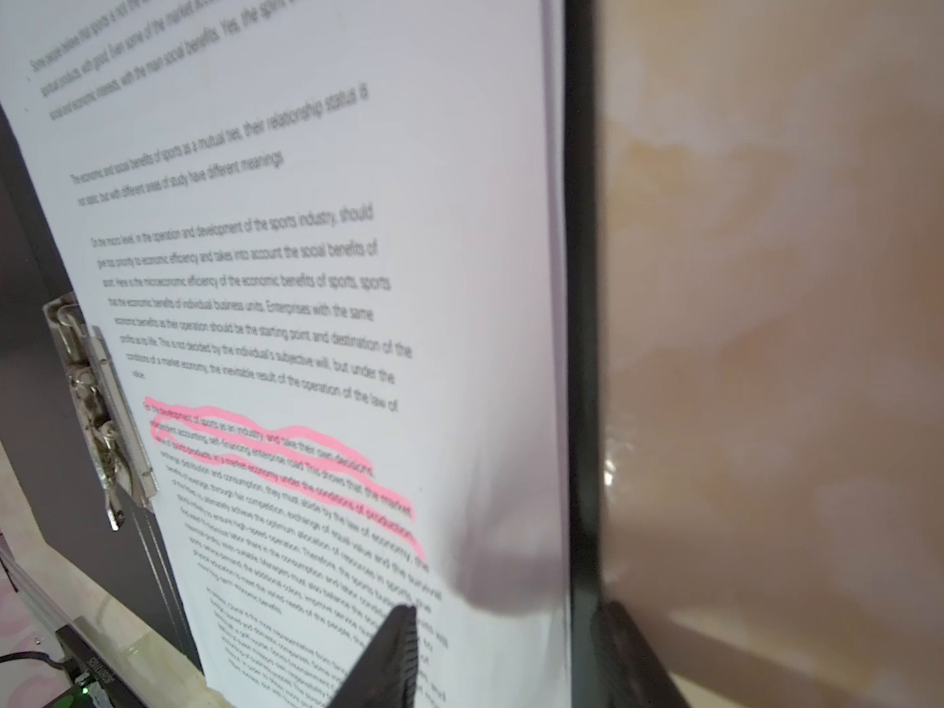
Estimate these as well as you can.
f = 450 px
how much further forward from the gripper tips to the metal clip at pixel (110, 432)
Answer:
Still 4.2 inches.
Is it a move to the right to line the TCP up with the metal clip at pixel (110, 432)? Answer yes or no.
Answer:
No
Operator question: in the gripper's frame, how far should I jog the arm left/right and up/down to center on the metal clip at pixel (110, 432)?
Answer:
It's 6.7 inches left and 0.9 inches down.
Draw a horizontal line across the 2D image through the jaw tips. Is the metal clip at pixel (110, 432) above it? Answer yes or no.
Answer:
Yes.
